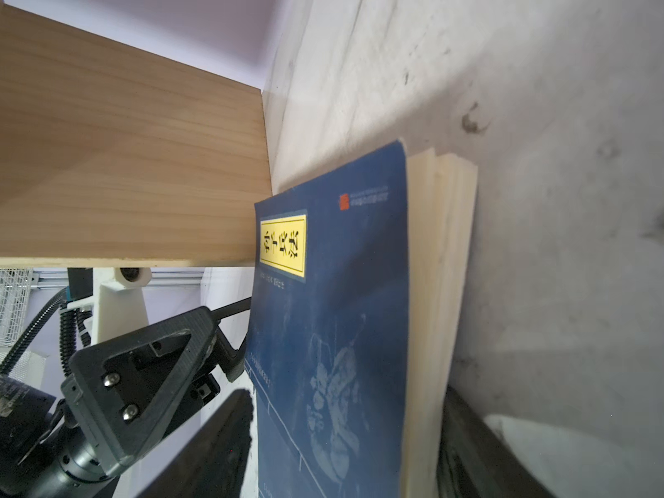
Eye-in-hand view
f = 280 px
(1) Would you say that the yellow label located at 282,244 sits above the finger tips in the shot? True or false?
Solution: True.
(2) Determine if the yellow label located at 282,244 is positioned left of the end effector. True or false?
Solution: True
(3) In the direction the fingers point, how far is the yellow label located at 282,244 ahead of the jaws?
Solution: Roughly 0.094 m ahead of the tips.
